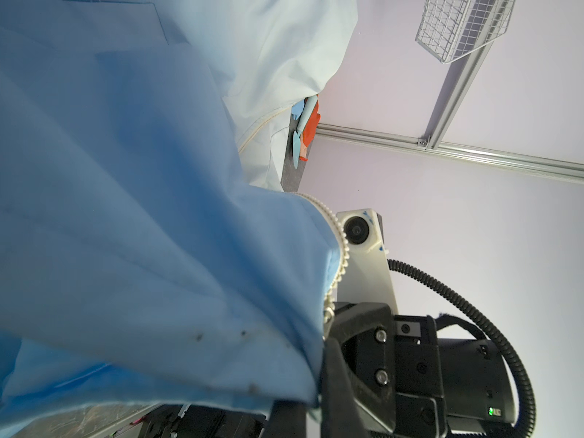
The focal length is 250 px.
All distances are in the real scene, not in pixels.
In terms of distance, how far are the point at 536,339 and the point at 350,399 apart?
0.856m

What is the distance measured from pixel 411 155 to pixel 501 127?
0.780ft

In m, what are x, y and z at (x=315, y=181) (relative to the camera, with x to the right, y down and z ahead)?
(0.084, -0.122, 0.855)

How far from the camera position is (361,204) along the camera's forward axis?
31.47 inches

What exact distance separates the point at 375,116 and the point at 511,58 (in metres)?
0.339

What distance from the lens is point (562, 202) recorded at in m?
0.650

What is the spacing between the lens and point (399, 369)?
153mm

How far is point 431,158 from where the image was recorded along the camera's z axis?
771 mm

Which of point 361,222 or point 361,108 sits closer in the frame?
point 361,222

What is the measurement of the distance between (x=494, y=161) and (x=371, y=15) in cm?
54.1

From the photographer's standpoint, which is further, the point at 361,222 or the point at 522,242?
the point at 522,242

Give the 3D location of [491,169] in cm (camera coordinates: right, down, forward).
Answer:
(61.7, -14.2, 71.8)

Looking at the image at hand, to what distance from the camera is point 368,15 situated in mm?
514

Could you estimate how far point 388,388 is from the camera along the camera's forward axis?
14.1 cm

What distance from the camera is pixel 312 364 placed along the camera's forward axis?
0.086 m

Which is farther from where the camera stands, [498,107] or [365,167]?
[365,167]

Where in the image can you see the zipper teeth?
(346, 248)

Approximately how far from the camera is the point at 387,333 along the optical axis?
0.154 metres
